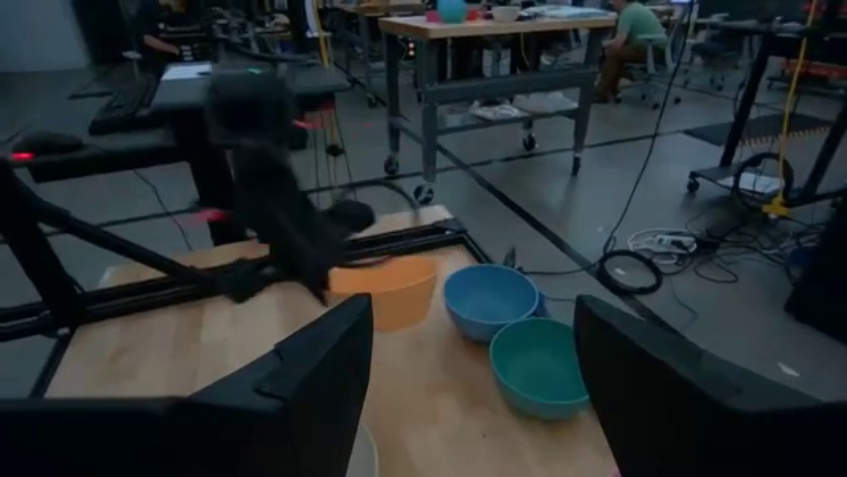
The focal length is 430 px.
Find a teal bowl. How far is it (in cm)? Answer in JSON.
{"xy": [534, 350], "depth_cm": 61.9}
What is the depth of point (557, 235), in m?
2.426
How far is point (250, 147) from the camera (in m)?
0.364
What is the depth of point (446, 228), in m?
0.952
